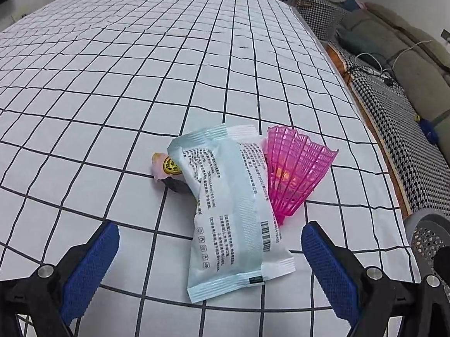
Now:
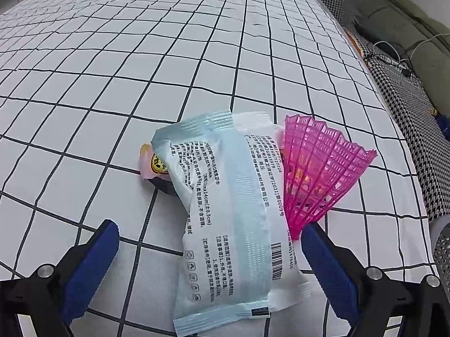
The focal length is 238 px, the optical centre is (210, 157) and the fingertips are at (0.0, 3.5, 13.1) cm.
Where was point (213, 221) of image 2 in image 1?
[216, 204]
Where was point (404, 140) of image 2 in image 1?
[378, 144]
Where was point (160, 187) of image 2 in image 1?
[170, 186]
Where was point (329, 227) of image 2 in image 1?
[308, 215]
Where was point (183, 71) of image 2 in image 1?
[181, 92]
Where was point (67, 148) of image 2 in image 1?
[86, 158]
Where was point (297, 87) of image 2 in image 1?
[279, 103]
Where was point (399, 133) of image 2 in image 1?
[372, 138]
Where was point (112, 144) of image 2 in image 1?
[126, 154]
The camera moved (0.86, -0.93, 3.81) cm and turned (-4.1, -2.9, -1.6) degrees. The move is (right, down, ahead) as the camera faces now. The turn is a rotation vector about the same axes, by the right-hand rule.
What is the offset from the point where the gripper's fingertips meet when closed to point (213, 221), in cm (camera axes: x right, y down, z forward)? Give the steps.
In image 1: (216, 204)
Lens distortion: small
Corrected for the turn = (216, 204) rotated by (4.1, 2.9, 1.6) degrees = (227, 187)
Shift in y = 187 - 221 = -34 px
Pixels from centre = 187 - 157 = 30 px
Depth = (focal length * move down - pixels from centre * move ahead) / shift = (238 * (-0.93) - 30 * 3.81) / (-34) = (-221.34 - 114.3) / (-34) = -335.64 / (-34) = 9.9 cm
Right of the camera = (x - centre x) * depth / focal length = (213 - 210) * 9.9 / 238 = 0.1 cm
Down from the camera = (y - centre y) * depth / focal length = (221 - 157) * 9.9 / 238 = 2.7 cm
From the fingertips = (right, down, depth) - fingertips = (0.1, 2.7, 9.9) - (0.0, 3.5, 13.1) = (0.1, -0.8, -3.2) cm
Is that point where the fingertips would close? maybe
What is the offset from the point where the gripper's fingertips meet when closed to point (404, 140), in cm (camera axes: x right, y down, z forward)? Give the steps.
In image 1: (378, 144)
Lens distortion: too large to triangulate
Depth ≈ 20.4 cm
Right of the camera ≈ 22.1 cm
Down from the camera ≈ -1.9 cm
From the fingertips = (right, down, depth) - fingertips = (22.1, -1.9, 20.4) - (0.0, 3.5, 13.1) = (22.1, -5.4, 7.3) cm
Is that point where the fingertips would close? no
